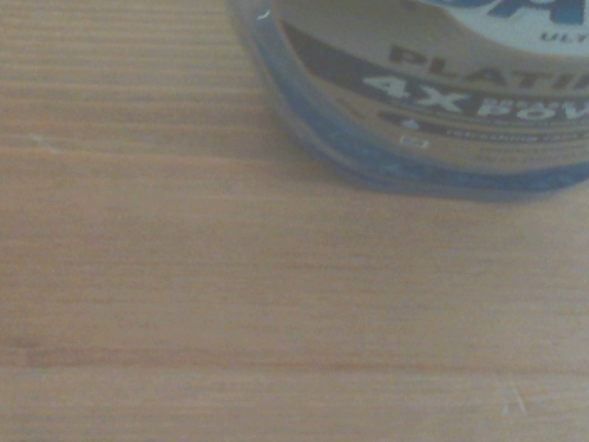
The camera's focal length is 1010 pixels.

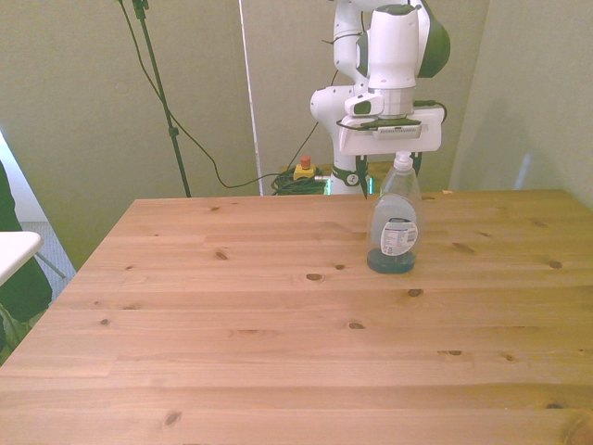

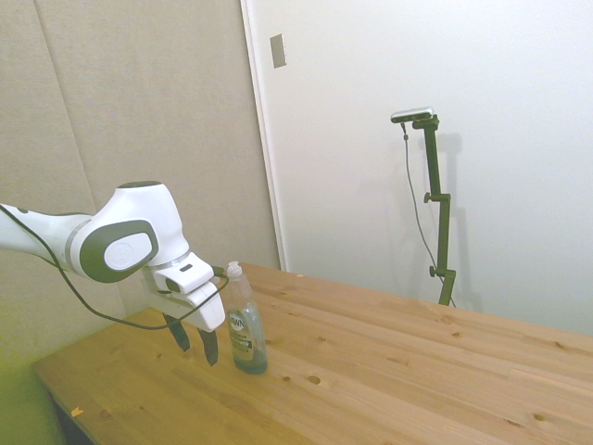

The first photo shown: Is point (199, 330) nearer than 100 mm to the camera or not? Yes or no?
No
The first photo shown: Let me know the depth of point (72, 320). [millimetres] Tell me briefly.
Judging by eye, point (72, 320) is 246 mm from the camera.
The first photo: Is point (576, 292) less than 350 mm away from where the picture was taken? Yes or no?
Yes
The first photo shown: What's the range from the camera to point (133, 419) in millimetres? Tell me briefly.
The distance between the lens and point (133, 419) is 242 mm.
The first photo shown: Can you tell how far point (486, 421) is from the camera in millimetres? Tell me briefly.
Judging by eye, point (486, 421) is 240 mm from the camera.
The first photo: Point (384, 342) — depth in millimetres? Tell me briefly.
The camera sees point (384, 342) at a depth of 243 mm.
